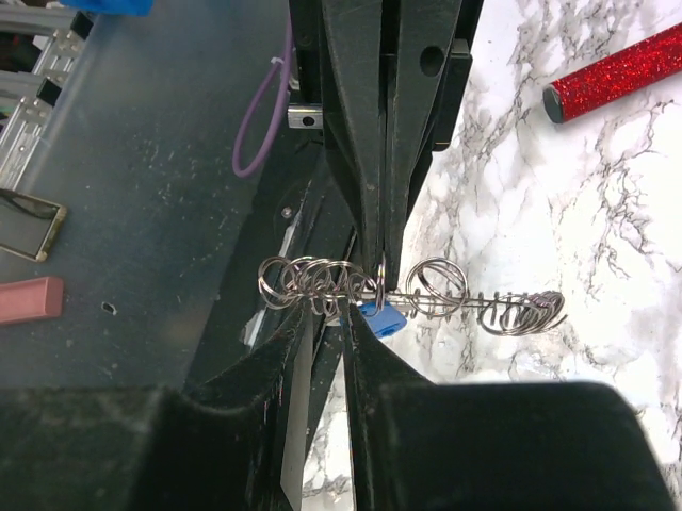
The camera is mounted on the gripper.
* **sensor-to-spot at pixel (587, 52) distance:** 0.408 metres.
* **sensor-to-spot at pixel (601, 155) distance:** 0.380 metres.
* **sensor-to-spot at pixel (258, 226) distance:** 0.461 metres.
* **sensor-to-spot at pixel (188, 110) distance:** 0.535 metres.
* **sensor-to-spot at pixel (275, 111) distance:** 0.487 metres.
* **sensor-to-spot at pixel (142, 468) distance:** 0.032 metres.
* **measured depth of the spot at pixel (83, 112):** 0.591 metres.
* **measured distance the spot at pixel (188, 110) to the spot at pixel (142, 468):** 0.574 metres.
